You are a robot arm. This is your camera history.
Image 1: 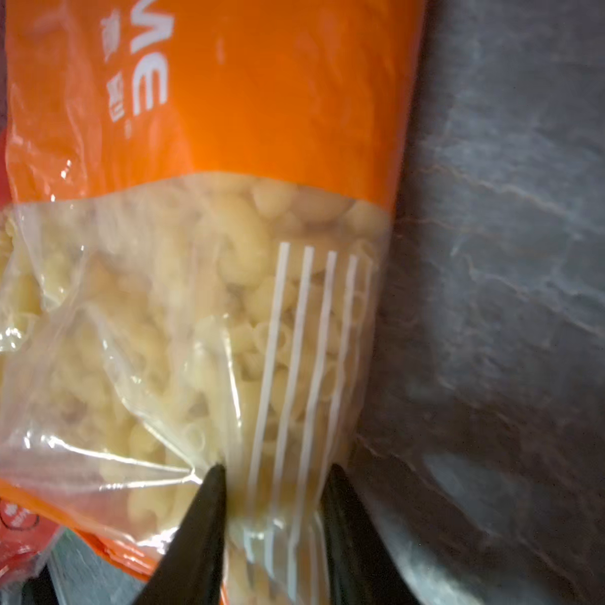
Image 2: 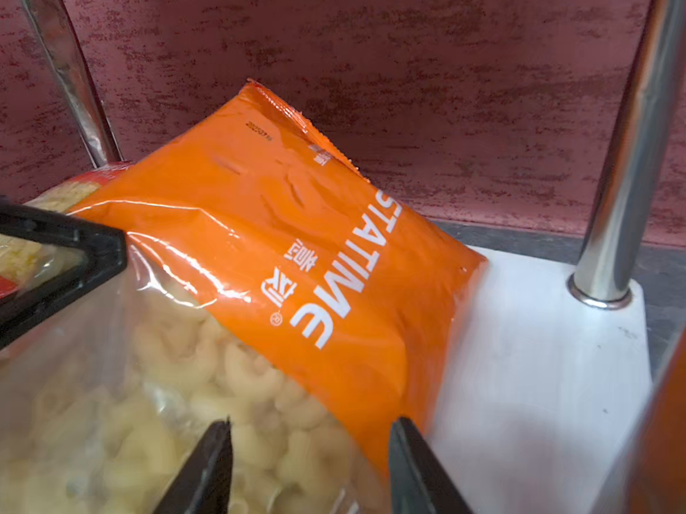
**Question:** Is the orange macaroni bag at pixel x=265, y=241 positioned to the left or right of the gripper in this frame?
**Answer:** Left.

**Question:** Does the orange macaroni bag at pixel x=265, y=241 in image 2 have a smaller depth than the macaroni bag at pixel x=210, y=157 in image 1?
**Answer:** No.

